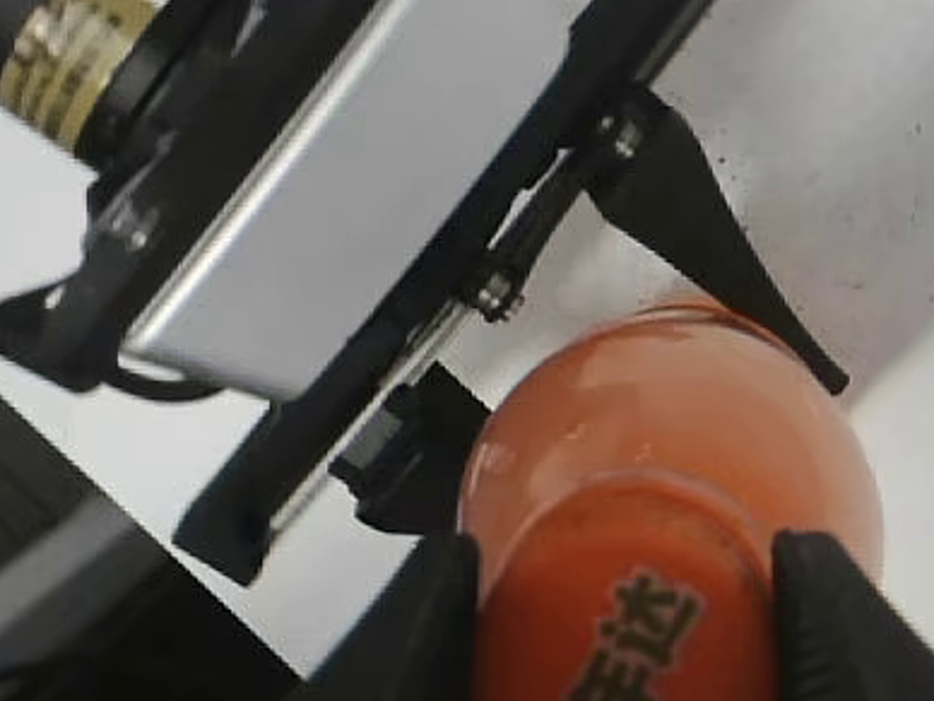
| distance camera to the cap near (x=624, y=668) (centimetres) | 10.7 |
